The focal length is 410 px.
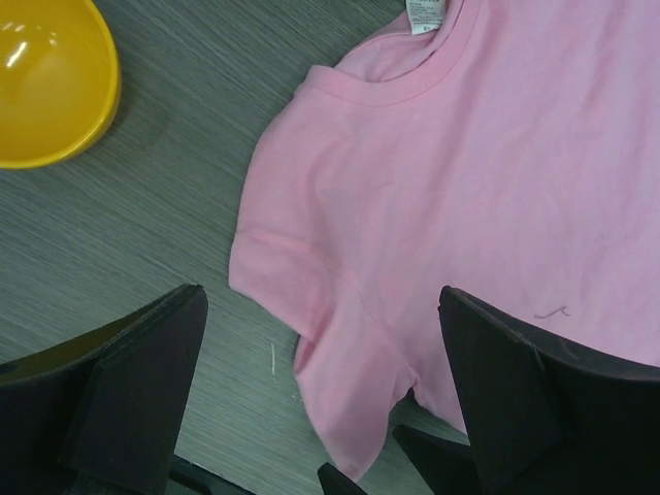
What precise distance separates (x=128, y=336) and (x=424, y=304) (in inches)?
10.30

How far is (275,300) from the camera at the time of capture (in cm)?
29.9

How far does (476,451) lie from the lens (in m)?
0.114

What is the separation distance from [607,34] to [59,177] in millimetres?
442

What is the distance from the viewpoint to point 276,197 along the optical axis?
11.67 inches

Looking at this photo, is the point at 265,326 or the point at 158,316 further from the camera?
the point at 265,326

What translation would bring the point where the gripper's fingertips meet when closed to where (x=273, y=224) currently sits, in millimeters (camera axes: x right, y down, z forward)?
(-39, -37, 148)

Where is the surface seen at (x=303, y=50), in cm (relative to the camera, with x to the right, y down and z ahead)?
(-2.0, -14.5, 29.3)

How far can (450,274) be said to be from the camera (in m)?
0.327

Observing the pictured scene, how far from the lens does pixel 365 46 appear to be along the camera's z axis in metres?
0.297

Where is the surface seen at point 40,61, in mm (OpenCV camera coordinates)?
(-184, -119, 253)

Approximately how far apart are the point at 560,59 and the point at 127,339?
1.245 feet

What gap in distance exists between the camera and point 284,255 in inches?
11.78

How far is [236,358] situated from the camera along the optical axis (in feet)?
0.998

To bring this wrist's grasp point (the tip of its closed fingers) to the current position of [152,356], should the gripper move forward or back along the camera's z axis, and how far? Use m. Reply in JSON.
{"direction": "back", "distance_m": 0.045}

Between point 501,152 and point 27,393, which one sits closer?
point 27,393

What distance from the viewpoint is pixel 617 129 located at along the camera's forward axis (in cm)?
34.6

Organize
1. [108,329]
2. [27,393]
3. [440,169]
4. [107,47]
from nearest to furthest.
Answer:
[27,393] → [108,329] → [107,47] → [440,169]

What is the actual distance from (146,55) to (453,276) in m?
0.278

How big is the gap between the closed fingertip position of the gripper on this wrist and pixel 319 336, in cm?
16.6

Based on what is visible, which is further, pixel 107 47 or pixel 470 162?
pixel 470 162

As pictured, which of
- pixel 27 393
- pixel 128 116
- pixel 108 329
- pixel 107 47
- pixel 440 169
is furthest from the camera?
pixel 440 169

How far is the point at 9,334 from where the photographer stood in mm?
274

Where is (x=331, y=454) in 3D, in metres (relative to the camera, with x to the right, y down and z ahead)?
(0.000, 0.159, 0.313)

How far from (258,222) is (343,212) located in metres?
0.064

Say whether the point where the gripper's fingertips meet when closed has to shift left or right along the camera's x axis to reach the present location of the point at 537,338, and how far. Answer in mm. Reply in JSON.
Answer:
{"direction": "right", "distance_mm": 52}

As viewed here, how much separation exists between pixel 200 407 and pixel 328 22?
0.988 feet
